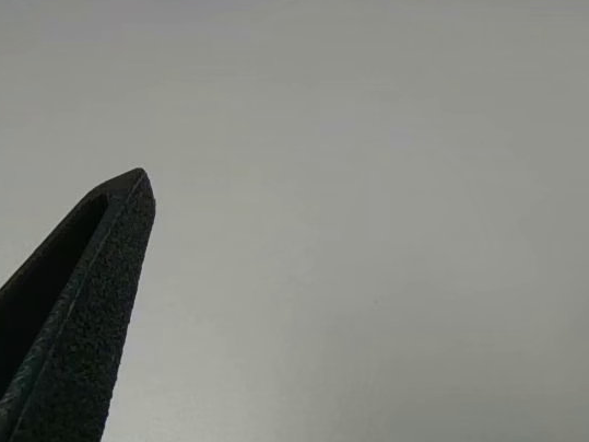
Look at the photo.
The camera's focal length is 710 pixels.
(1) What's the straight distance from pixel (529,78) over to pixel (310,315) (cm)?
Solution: 17.9 cm
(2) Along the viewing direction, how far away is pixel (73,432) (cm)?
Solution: 9.1 cm
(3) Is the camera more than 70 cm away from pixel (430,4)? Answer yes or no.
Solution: no
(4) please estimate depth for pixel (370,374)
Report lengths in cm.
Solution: 24.0 cm
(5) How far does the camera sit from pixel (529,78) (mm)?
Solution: 348 mm
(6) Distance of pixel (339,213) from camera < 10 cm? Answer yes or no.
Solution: no
